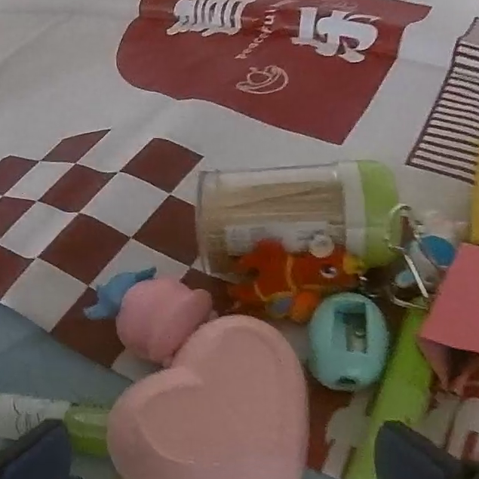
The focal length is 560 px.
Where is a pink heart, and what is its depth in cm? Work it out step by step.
Pixel: (210, 434)
Opposite edges: (109, 414), (307, 414)
Span in the image = 307 − 109 = 198 px
True span ≈ 6.6 cm
Distance = focal length × true span / span in the image = 560 × 6.6 / 198 = 18.7 cm
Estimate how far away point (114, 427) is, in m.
0.18
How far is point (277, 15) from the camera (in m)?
0.37
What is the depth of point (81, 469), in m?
0.20
